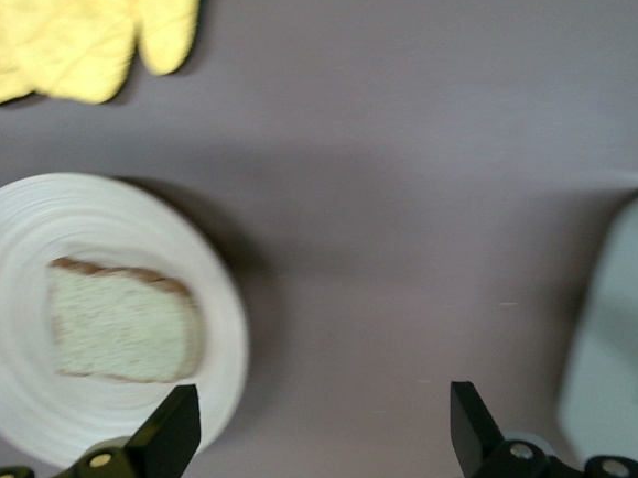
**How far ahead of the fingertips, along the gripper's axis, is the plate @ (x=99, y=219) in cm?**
Approx. 23.7cm.

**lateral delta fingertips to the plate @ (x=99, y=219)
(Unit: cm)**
Left 22.1cm.

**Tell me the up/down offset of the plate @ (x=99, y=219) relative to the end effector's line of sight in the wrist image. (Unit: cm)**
Up 4.7cm.

